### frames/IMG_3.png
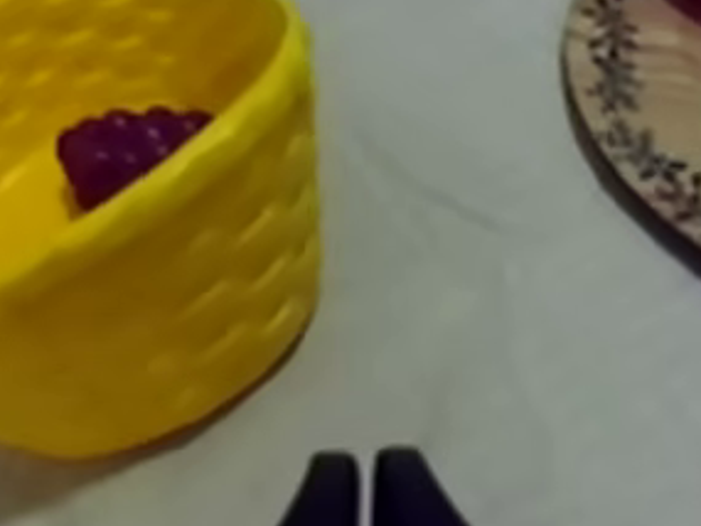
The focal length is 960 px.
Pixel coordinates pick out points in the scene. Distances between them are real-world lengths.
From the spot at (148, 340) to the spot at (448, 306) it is 11.3cm.
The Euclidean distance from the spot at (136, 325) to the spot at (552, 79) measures 22.2cm.
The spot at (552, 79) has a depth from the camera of 41.0cm.
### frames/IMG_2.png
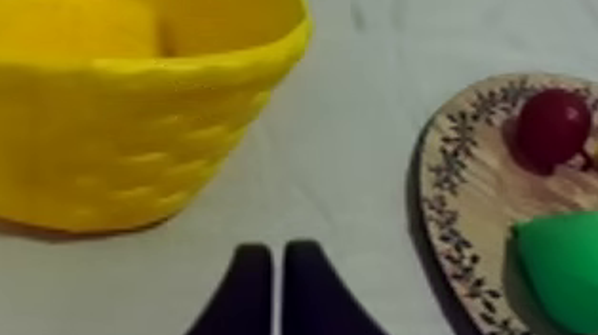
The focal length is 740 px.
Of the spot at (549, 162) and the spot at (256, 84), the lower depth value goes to the spot at (256, 84).
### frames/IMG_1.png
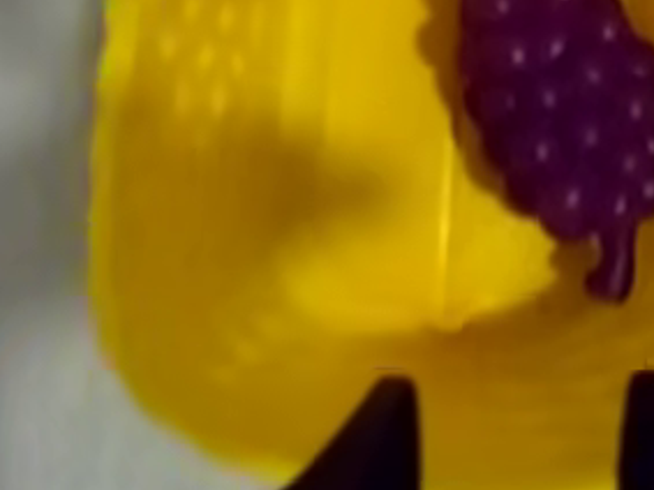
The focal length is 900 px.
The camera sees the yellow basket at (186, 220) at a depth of 26.5cm.
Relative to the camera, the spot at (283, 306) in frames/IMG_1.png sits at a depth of 30.7cm.
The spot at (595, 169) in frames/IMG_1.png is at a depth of 26.4cm.
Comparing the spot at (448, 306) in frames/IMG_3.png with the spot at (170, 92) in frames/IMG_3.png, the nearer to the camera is the spot at (448, 306) in frames/IMG_3.png.
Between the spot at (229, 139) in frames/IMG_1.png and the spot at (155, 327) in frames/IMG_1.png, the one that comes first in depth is the spot at (155, 327) in frames/IMG_1.png.
